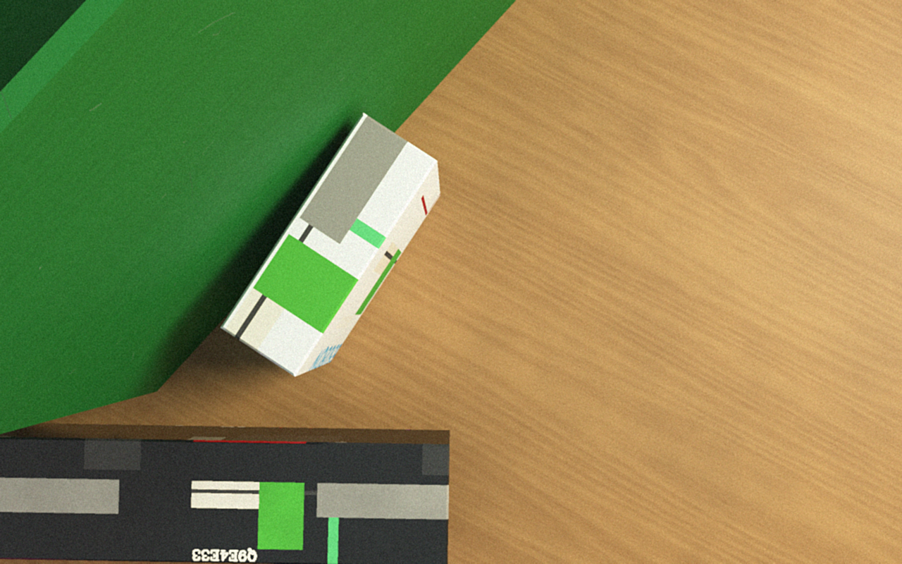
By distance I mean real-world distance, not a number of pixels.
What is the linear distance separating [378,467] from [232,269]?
90 mm

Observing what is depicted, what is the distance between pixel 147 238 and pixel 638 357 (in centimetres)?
21.1

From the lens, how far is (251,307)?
10.35 inches

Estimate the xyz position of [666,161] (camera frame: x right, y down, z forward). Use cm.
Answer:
(9.1, -5.1, 34.5)

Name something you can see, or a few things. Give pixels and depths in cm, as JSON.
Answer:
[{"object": "box", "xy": [337, 249], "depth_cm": 26.4}]

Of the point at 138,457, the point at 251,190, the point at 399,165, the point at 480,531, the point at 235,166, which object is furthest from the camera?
the point at 480,531

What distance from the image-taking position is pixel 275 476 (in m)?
0.302

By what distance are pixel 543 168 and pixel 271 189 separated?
0.129 meters

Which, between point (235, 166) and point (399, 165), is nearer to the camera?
point (235, 166)

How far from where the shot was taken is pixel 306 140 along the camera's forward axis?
252mm

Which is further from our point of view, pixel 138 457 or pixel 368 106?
pixel 138 457

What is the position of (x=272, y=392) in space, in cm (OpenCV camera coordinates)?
(-7.5, 4.6, 34.1)

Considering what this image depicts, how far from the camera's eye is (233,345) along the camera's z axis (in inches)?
13.45

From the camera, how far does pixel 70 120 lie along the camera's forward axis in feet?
0.447

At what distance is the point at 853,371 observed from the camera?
34.1 cm

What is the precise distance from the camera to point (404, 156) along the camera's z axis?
0.265 meters

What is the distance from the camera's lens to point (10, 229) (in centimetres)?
14.7

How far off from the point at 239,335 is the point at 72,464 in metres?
0.097
